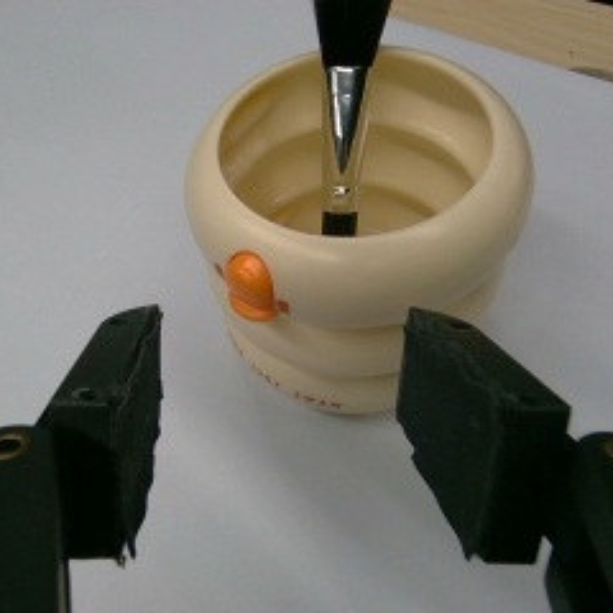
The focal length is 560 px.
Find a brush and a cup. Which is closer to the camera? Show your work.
Brush: pixel (346, 103), depth ≈ 17.5 cm
Cup: pixel (358, 241), depth ≈ 14.2 cm
Depths: 14.2 < 17.5
Answer: cup
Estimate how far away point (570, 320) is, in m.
0.220
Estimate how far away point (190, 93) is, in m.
0.341
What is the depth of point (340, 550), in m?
0.192
